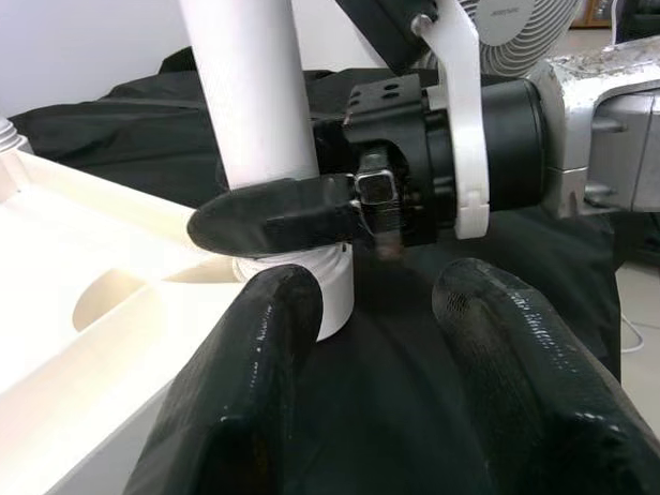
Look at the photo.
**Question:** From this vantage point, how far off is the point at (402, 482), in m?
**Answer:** about 0.144 metres

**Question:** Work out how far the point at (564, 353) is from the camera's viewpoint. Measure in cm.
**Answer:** about 6.1 centimetres

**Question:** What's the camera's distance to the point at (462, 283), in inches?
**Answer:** about 3.4 inches

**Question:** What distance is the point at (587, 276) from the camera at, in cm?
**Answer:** about 21.6 centimetres

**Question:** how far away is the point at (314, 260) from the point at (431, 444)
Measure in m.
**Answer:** about 0.079 metres

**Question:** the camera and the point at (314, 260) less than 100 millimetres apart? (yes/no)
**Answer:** no

